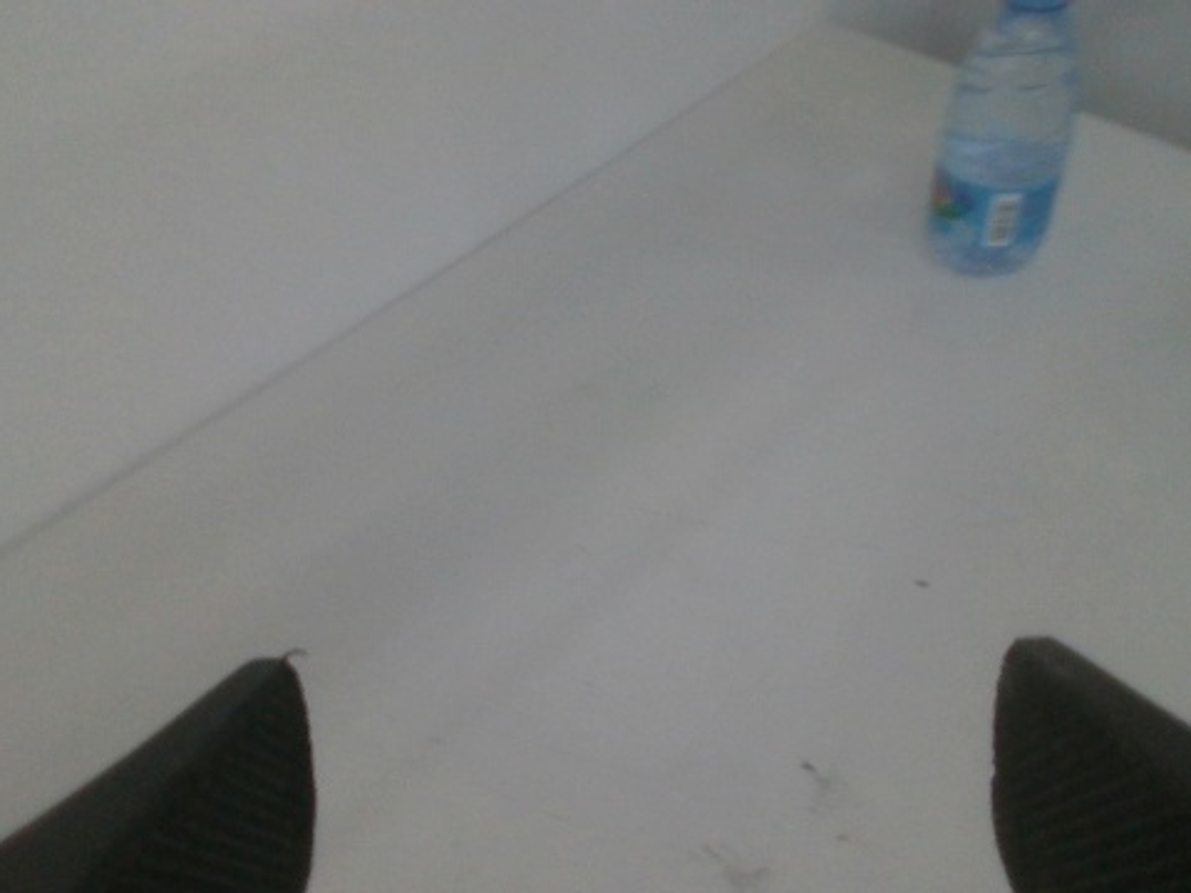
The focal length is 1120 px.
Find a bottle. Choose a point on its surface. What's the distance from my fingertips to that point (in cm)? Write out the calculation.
Where the fingertips would meet: pixel (649, 738), depth ≈ 11.9 cm
Bottle: pixel (998, 150), depth ≈ 55.6 cm
Ahead = object depth - fingertip depth = 55.6 - 11.9 = 43.7 cm
Right of the fingertips ≈ 18.7 cm
Down from the fingertips ≈ -17.7 cm
Distance = √(ahead² + right² + down²) = √(43.7² + 18.7² + (-17.7)²) = 50.7 cm
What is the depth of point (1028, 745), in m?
0.110
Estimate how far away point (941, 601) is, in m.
0.499
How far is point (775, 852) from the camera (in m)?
0.432
